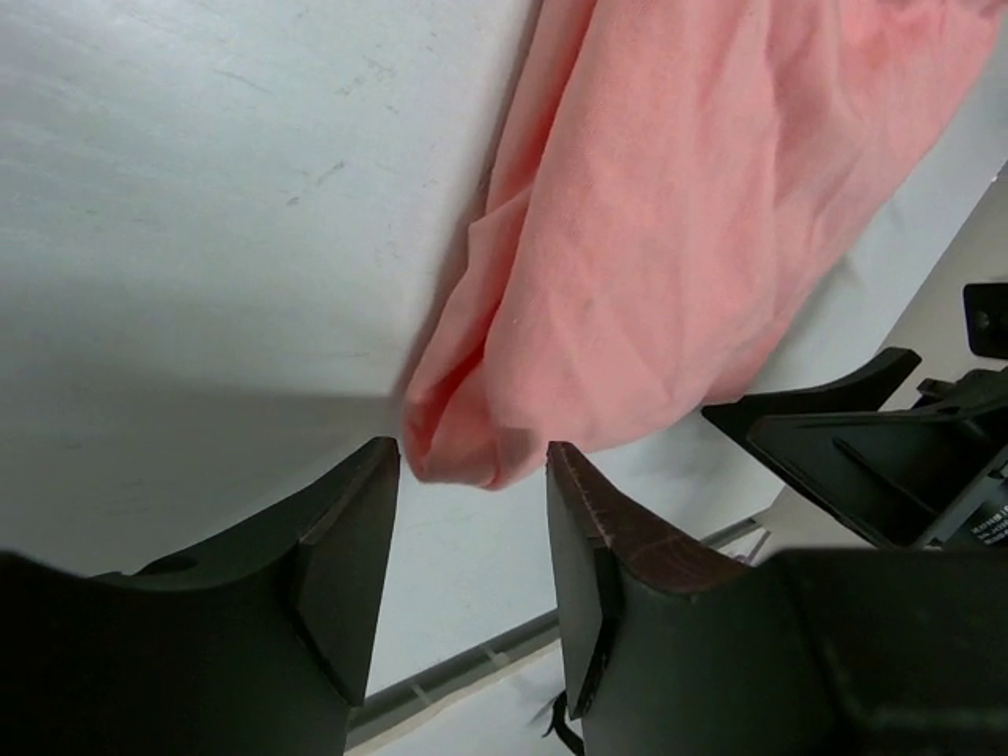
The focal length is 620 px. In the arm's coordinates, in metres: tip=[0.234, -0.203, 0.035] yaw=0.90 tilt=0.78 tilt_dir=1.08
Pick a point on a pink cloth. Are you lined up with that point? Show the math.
Pink cloth: at (701, 150)
Spot straight below the gripper: (416, 409)
Error right in the image ≈ 0.077 m
Error up in the image ≈ 0.052 m
Image right, in the arm's axes = (cos(yaw), sin(yaw)) = (cos(0.90), sin(0.90)) = (0.622, 0.783)
Image up, in the arm's axes = (-sin(yaw), cos(yaw)) = (-0.783, 0.622)
Move = error right * image right + error up * image up = 0.077 * (0.622, 0.783) + 0.052 * (-0.783, 0.622) = (0.007, 0.093) m
New position = tip + move = (0.234, -0.203) + (0.007, 0.093) = (0.241, -0.110) m
Distance to move = sqrt(0.007^2 + 0.093^2) = 0.093 m
Lined up (within 0.02 m)? 0.093 >= 0.02, so no
